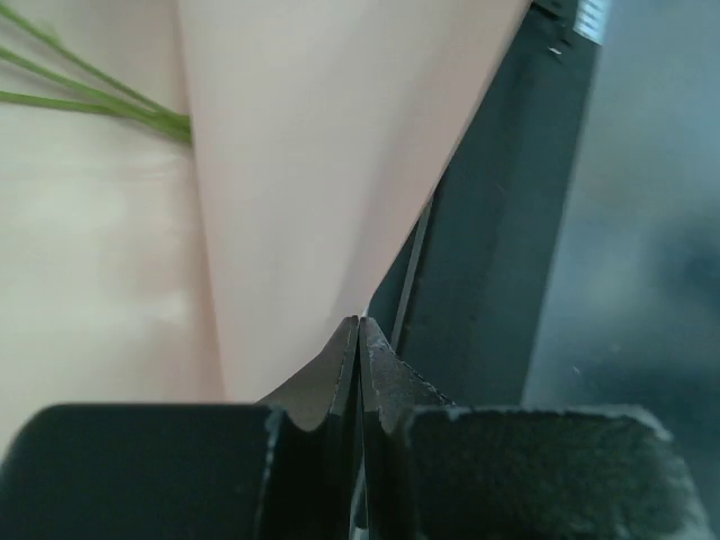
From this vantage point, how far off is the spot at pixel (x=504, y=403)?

around 39.3 cm

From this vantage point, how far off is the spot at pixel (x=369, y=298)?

around 35.4 cm

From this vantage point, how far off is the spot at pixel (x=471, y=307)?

around 38.0 cm

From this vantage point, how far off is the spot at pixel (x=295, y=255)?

around 32.4 cm

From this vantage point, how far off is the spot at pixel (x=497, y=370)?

around 39.0 cm

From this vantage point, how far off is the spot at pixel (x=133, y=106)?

around 29.0 cm

